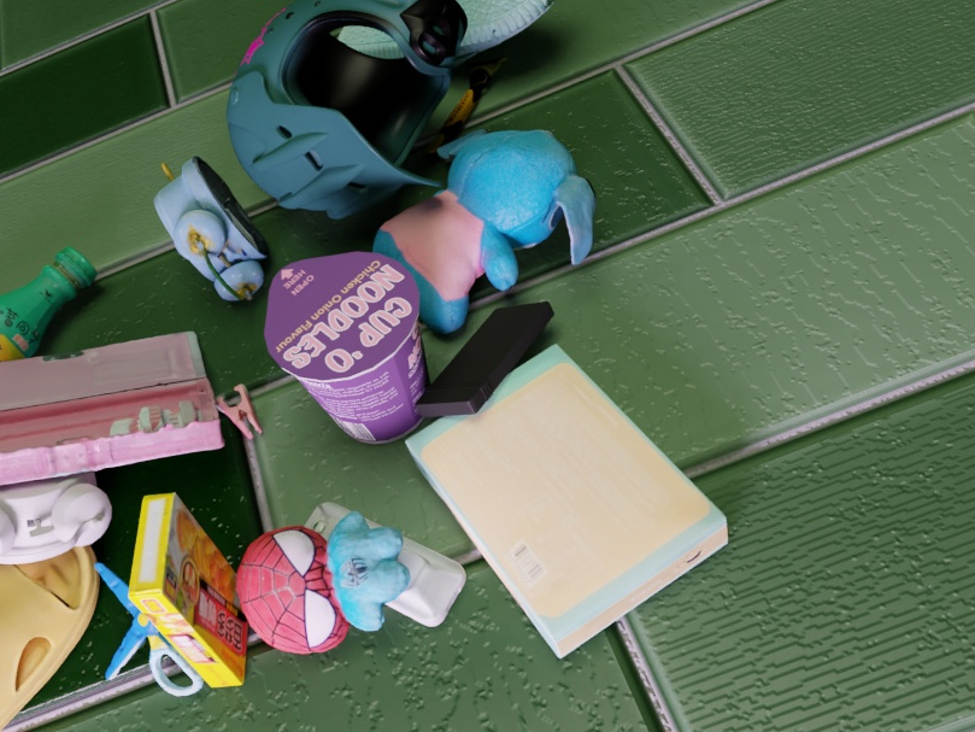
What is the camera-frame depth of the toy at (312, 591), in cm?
78.8
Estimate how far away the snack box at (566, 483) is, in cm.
79.4
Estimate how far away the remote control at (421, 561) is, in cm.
81.6
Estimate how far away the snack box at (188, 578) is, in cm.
77.0
